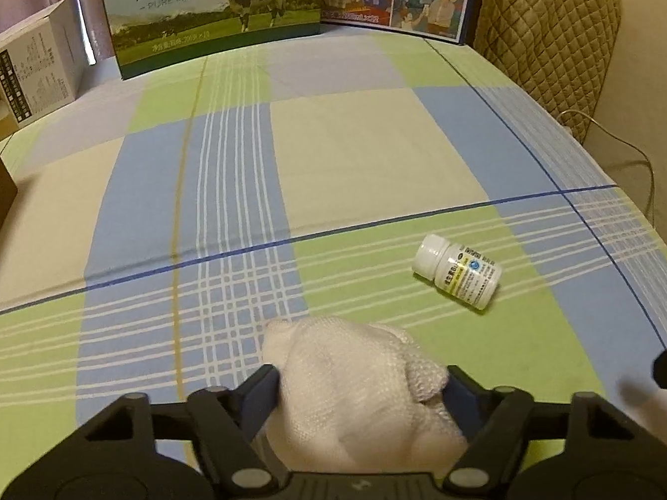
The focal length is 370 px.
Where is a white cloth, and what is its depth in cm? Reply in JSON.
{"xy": [361, 402], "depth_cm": 11.9}
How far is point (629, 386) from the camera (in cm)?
18.2
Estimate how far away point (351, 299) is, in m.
0.206
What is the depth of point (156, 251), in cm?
21.4
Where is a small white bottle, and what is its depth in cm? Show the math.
Location: (458, 270)
Endpoints: (419, 249), (494, 290)
Span in the image = sqrt((494 - 419)^2 + (290 - 249)^2) = 85 px
Real span ≈ 4.7 cm
Distance from the camera = focal length * real span / span in the image = 370 * 4.7 / 85 = 20.5 cm
